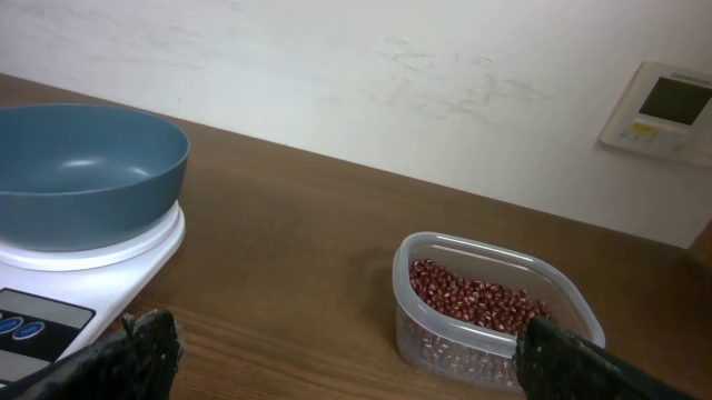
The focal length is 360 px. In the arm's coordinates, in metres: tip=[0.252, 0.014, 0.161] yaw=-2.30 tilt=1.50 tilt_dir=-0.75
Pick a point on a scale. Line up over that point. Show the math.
Scale: at (68, 290)
Where the gripper would land: below the image
Error right in the image ~ -0.180 m
Error up in the image ~ 0.128 m
Image right, in the arm's axes = (cos(yaw), sin(yaw)) = (cos(-2.30), sin(-2.30)) = (-0.666, -0.746)
Image up, in the arm's axes = (-sin(yaw), cos(yaw)) = (0.746, -0.666)
Move = error right * image right + error up * image up = -0.180 * (-0.666, -0.746) + 0.128 * (0.746, -0.666) = (0.215, 0.049) m
New position = tip + move = (0.252, 0.014) + (0.215, 0.049) = (0.467, 0.063) m
Length of the move = sqrt(0.215**2 + 0.049**2) = 0.221 m
Lined up to begin with (within 0.02 m)? 0.221 >= 0.02, so no
